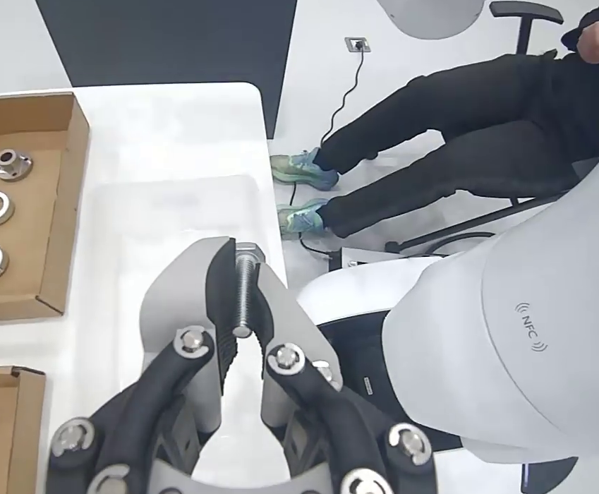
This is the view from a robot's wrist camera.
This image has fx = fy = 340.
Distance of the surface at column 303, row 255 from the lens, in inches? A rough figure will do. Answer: 53 inches
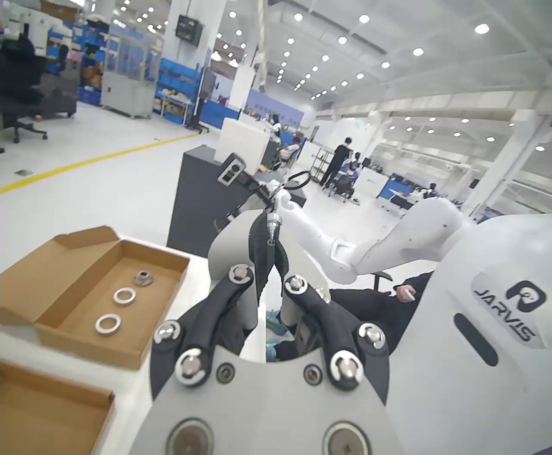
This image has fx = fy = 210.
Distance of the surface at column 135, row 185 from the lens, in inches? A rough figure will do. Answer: 101 inches
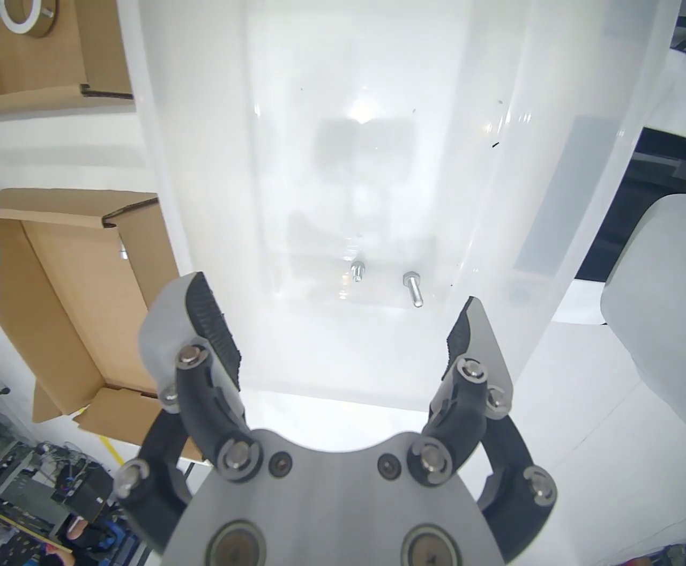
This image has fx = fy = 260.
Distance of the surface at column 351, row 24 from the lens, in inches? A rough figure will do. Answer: 6 inches
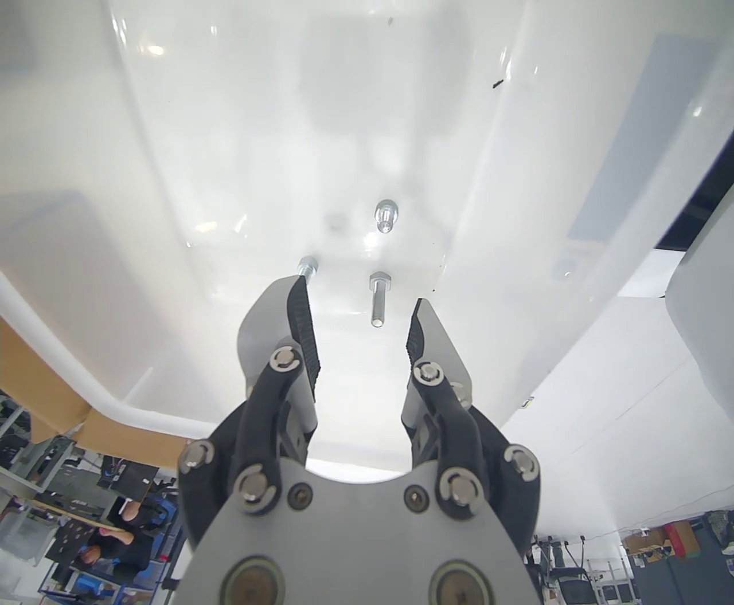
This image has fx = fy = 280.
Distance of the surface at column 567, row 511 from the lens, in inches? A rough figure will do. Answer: 121 inches
